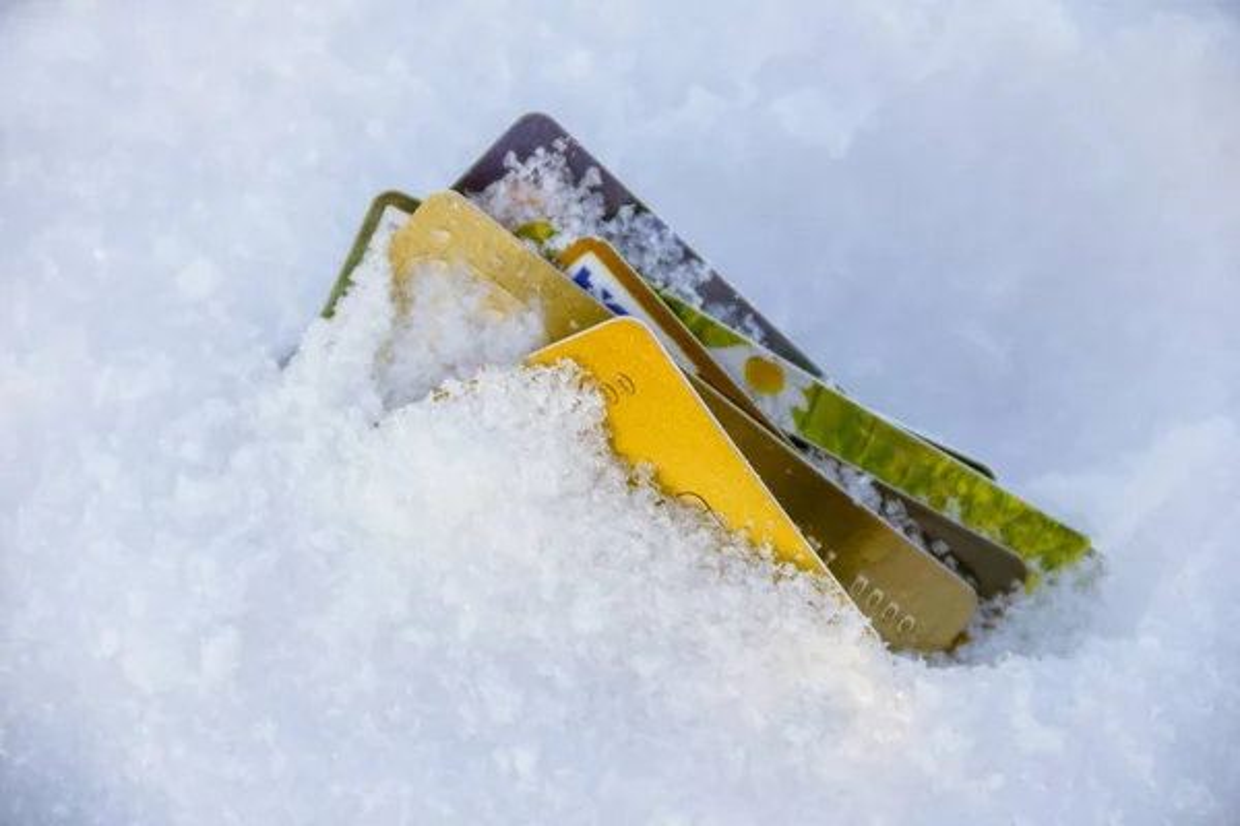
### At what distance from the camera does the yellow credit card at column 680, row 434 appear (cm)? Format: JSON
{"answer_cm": 23.0}

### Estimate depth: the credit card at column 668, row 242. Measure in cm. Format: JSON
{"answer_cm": 25.8}

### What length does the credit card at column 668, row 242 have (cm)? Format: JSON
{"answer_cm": 8.2}

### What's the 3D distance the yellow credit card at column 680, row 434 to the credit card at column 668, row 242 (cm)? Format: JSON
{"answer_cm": 3.9}

